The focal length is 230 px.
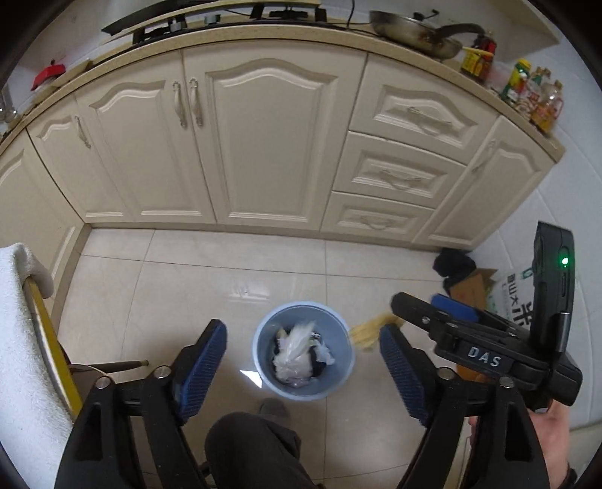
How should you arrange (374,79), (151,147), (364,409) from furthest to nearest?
(364,409), (151,147), (374,79)

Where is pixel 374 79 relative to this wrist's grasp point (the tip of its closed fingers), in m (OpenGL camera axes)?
(0.119, 0.338, -0.161)

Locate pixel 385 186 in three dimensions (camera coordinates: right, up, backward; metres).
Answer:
(0.195, 0.182, -0.522)

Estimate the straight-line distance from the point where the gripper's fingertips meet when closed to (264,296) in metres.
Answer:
0.565

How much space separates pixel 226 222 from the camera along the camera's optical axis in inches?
26.85

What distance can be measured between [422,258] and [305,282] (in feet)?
1.523

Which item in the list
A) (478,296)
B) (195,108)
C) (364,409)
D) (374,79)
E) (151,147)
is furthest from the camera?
(478,296)

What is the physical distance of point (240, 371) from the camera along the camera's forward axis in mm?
572

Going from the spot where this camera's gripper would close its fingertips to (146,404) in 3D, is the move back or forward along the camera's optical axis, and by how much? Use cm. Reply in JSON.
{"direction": "back", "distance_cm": 7.4}

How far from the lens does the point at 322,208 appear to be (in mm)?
615

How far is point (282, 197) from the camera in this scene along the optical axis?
0.585 m

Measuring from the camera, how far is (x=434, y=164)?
436mm

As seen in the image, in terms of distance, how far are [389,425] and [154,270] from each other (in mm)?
862

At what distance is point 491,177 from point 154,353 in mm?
1024

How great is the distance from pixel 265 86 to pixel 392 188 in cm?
36.7

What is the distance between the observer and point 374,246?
793 millimetres

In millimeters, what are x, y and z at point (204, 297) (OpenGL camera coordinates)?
(-292, -102, -655)

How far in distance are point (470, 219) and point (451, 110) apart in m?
0.386

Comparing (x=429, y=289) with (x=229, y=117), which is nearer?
(x=229, y=117)

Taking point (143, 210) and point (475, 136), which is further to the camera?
point (143, 210)

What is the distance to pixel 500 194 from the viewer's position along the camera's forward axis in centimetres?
46.4

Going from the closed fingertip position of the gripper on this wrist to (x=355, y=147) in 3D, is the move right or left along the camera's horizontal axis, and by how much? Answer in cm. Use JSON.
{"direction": "right", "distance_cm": 10.6}

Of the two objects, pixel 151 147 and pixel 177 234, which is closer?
pixel 151 147

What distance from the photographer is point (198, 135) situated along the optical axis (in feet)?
1.351

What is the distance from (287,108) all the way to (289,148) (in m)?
0.096

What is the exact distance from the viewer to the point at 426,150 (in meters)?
0.407

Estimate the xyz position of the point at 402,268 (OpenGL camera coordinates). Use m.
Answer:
(0.355, -0.020, -0.797)
